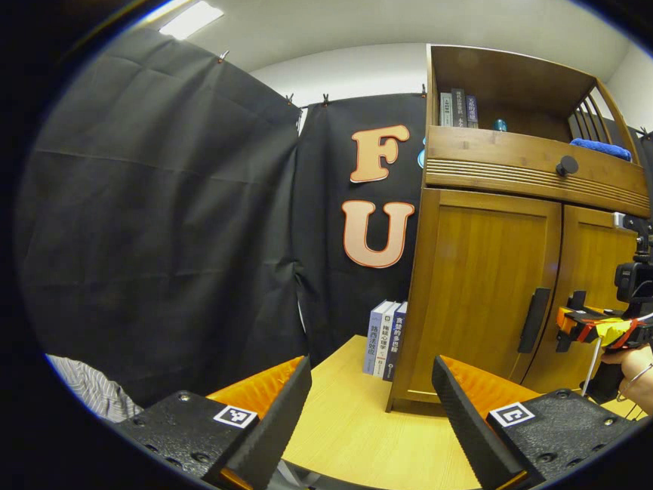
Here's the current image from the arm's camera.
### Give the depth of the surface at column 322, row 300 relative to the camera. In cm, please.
I'd say 122.4 centimetres.

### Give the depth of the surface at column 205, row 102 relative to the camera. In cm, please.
Looks like 67.6 centimetres.

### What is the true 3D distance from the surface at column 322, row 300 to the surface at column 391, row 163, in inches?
I'd say 33.0 inches.

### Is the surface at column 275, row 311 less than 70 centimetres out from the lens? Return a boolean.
False

